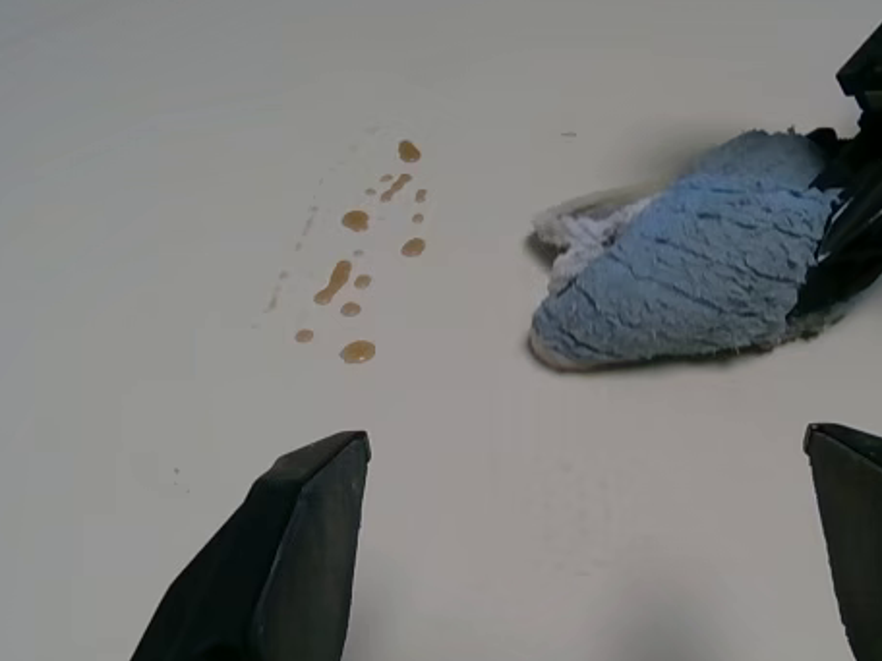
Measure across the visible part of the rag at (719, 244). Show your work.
Physical span ≈ 8.2 cm
Endpoints: (555, 263), (822, 233)
Span in the image = √((822 − 555)² + (263 − 233)²) = 269 px
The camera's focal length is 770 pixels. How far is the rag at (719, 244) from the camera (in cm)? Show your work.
Depth = focal length × physical span / span in the image = 770 × 8.2 / 269 = 23.5 cm
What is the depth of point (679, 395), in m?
0.232
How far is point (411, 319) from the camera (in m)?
0.253
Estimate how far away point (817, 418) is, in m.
0.226
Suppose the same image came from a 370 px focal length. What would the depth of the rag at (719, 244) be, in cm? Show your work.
Depth = focal length × physical span / span in the image = 370 × 8.2 / 269 = 11.3 cm
